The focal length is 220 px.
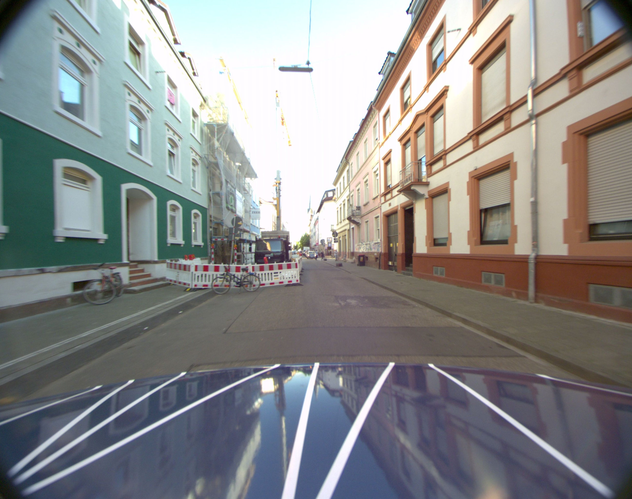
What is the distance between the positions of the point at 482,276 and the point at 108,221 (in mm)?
12036

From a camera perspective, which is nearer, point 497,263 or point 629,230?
point 629,230

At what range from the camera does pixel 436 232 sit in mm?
9780

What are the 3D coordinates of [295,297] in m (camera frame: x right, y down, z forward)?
(-0.79, 1.64, 8.01)

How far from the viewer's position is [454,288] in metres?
8.29

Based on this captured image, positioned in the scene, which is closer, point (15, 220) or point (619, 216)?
point (619, 216)

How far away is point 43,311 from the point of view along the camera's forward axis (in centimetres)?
521

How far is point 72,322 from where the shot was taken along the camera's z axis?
508 centimetres

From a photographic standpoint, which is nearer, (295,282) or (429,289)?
(429,289)

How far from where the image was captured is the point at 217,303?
757 cm

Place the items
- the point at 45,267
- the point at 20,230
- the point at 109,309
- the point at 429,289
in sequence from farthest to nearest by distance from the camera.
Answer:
the point at 429,289, the point at 109,309, the point at 45,267, the point at 20,230

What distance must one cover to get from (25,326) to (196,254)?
843 centimetres

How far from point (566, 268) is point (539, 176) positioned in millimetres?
2271

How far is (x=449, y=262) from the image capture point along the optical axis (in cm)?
856

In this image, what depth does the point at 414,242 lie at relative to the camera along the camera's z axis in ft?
36.8

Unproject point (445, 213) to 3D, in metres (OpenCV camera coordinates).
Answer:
(5.30, -1.60, 9.15)

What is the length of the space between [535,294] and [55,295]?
11.8 metres

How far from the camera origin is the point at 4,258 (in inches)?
181

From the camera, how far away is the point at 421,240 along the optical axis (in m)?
10.6

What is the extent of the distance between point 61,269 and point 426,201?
12671mm

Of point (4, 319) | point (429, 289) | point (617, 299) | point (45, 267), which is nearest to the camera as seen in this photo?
point (617, 299)

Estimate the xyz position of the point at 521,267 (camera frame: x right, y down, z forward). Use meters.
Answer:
(5.27, 0.40, 5.74)

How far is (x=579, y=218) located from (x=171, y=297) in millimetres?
11465
